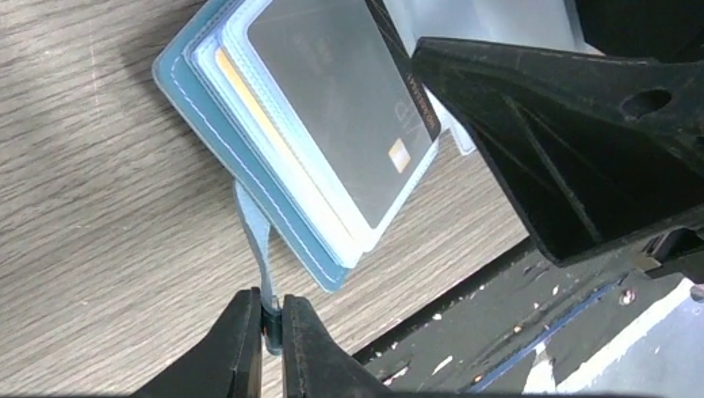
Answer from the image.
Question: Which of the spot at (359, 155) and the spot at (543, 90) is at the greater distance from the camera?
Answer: My answer is the spot at (359, 155).

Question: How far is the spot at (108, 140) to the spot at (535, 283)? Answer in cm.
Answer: Approximately 24.5 cm.

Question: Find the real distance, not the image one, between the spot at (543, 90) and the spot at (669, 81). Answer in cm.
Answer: About 2.8 cm, straight-line.

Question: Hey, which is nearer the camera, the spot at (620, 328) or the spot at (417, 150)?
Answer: It looks like the spot at (417, 150) is nearer.

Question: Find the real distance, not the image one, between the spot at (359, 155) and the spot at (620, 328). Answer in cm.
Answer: Roughly 28.7 cm.

